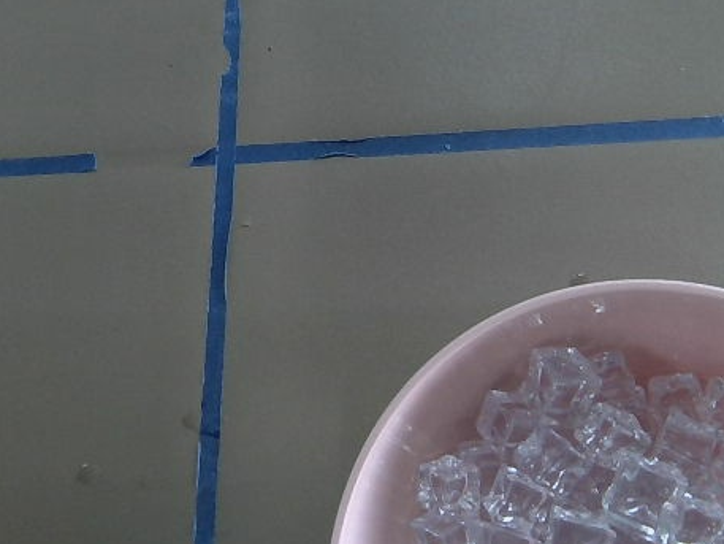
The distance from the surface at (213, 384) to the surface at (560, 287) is 0.172 m.
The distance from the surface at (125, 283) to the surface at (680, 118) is 0.285 m.
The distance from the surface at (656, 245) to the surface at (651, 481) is 0.113 m.
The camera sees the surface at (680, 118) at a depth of 0.344 m.
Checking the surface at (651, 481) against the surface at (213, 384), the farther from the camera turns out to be the surface at (213, 384).
